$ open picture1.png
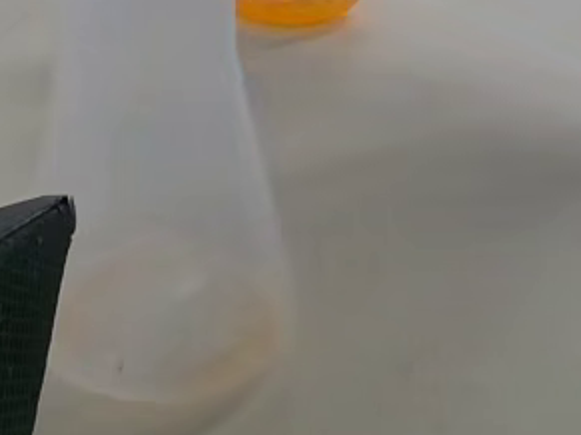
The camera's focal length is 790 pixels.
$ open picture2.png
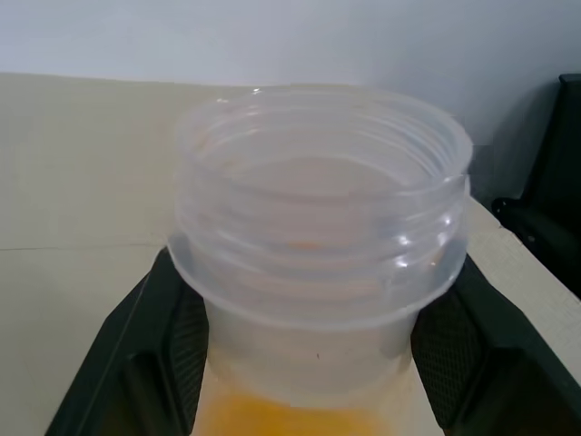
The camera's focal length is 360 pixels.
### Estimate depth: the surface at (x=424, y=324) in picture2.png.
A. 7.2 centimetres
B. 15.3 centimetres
A. 7.2 centimetres

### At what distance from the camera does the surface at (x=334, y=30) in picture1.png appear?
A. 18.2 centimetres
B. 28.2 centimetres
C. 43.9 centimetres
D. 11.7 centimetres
C. 43.9 centimetres

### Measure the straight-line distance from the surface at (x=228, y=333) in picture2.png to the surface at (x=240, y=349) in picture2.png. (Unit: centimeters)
0.5 centimetres

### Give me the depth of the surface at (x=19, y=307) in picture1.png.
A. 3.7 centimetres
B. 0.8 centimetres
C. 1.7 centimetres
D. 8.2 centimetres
D. 8.2 centimetres

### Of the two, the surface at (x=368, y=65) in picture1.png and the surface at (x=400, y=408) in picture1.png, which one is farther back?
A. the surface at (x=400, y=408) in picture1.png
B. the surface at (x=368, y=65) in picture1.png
B. the surface at (x=368, y=65) in picture1.png

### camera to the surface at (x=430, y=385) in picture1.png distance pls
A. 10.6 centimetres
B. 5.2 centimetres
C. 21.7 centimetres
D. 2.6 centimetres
C. 21.7 centimetres

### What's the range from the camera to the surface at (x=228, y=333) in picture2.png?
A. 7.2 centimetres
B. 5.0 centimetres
A. 7.2 centimetres

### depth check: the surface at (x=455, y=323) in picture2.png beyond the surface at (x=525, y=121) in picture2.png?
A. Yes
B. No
B. No

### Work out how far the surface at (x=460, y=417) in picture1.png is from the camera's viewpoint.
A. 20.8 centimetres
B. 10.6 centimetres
A. 20.8 centimetres

